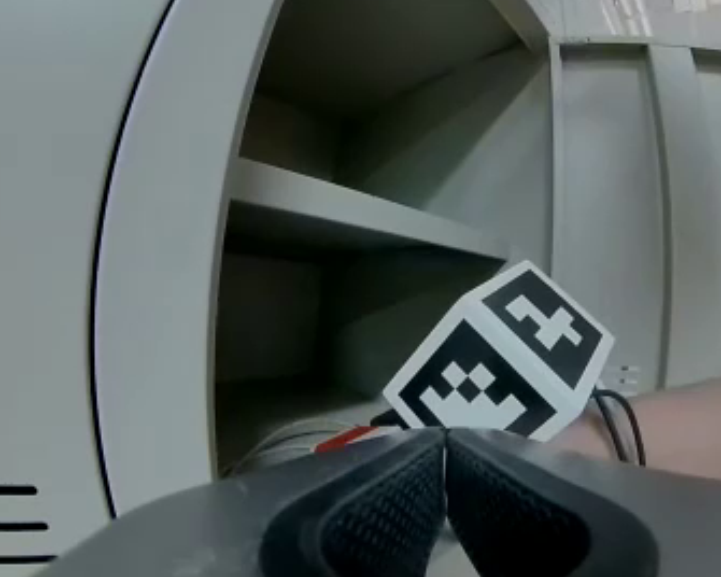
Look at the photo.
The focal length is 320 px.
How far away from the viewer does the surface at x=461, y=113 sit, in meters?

0.343

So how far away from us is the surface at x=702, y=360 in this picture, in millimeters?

167

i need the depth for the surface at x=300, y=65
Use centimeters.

38.0

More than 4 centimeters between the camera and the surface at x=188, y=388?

yes

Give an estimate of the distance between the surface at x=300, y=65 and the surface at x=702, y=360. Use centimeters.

54.4

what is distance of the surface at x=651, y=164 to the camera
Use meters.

0.195

